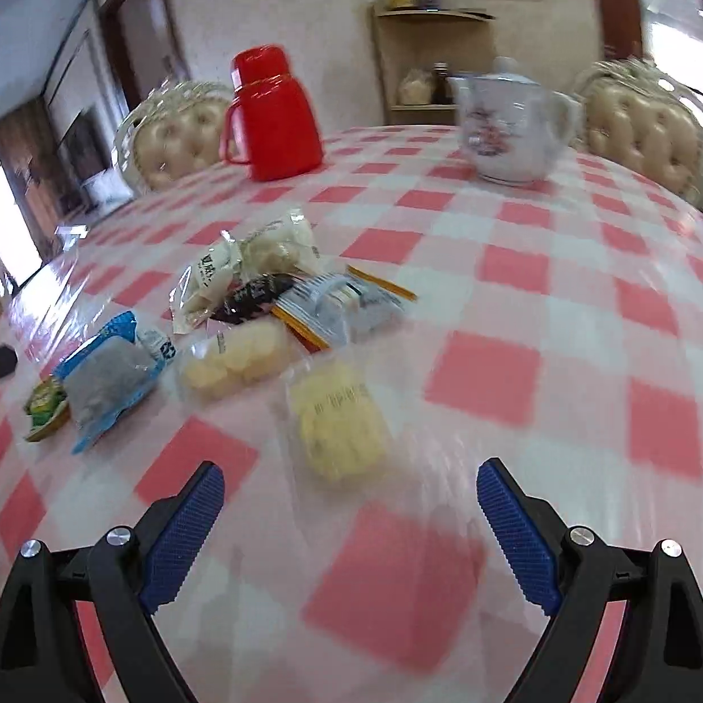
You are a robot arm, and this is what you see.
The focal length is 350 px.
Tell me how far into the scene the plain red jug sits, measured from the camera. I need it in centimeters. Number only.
41.1
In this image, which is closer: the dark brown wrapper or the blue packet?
blue packet
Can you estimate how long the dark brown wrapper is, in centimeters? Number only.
6.5
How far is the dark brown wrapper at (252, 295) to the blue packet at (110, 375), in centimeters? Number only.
10.4
